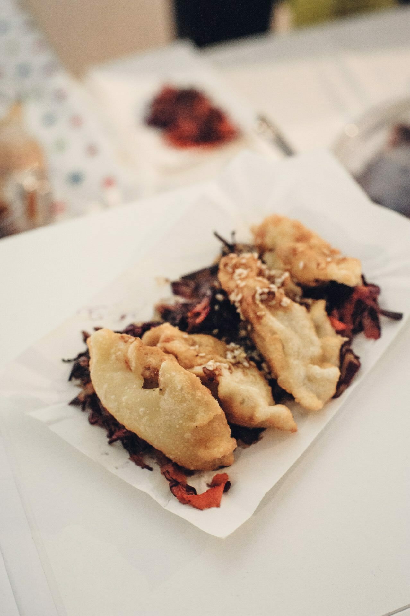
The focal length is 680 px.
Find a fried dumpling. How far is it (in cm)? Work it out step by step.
Location: (280, 331)
Endpoints: (229, 254), (327, 400)
Apparent size = √((327 - 229)² + (400 - 254)²) = 176 px
Physical size ≈ 8.3 cm
Depth = focal length · physical size / apparent size = 680 · 8.3 / 176 = 32.1 cm
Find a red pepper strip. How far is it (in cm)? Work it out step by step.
Location: (191, 491)
Endpoints: (161, 472), (221, 497)
Apparent size = √((221 - 161)² + (497 - 472)²) = 65 px
Physical size ≈ 2.8 cm
Depth = focal length · physical size / apparent size = 680 · 2.8 / 65 = 29.3 cm
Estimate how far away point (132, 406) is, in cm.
29.9
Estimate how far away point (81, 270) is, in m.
0.367
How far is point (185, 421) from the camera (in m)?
0.295
